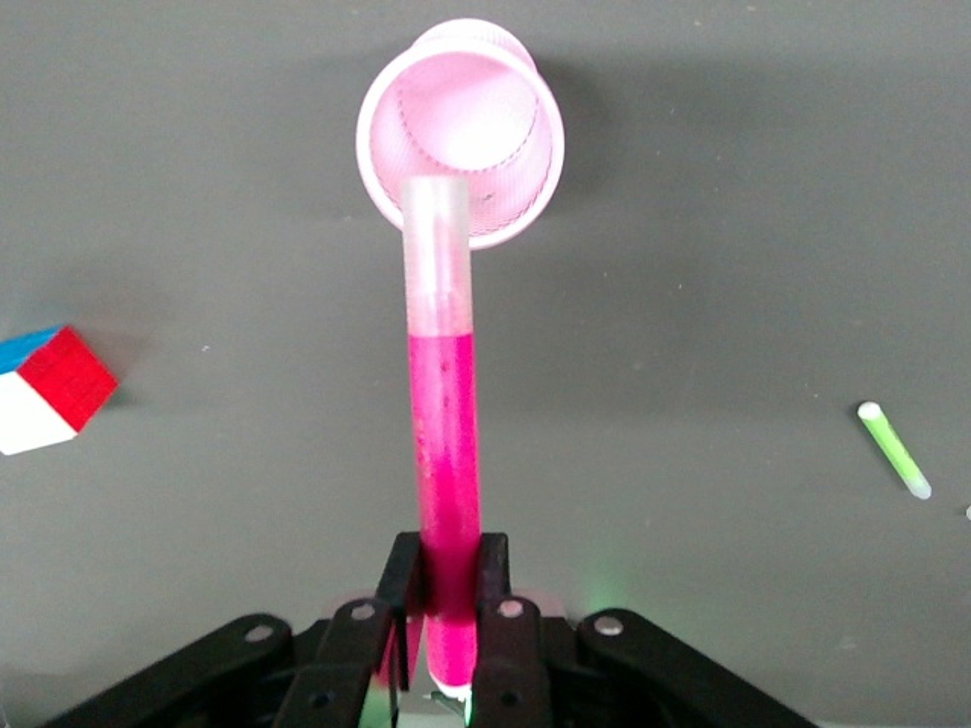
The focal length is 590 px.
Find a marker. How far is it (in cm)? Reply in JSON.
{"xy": [443, 440], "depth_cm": 14.1}
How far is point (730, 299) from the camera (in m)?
0.41
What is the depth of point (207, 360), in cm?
44.3
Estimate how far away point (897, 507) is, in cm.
53.7
